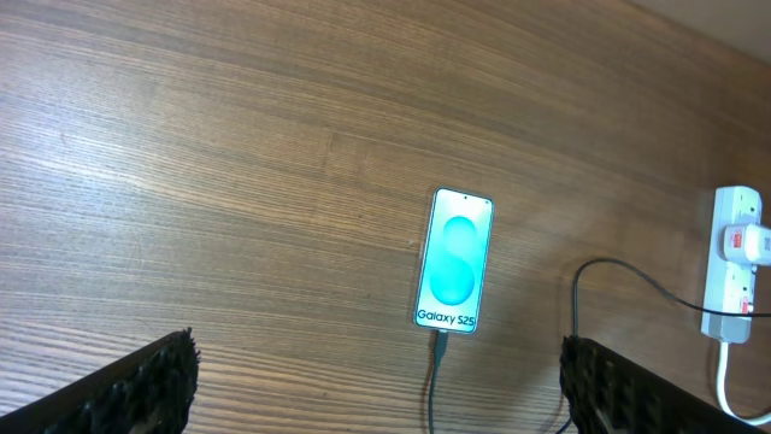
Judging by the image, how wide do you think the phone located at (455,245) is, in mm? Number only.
69

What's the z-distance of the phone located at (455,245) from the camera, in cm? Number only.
41.6

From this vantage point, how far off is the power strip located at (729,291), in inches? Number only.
19.9

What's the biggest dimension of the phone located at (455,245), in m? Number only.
0.146

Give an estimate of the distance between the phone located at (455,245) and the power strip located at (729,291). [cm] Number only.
39.1

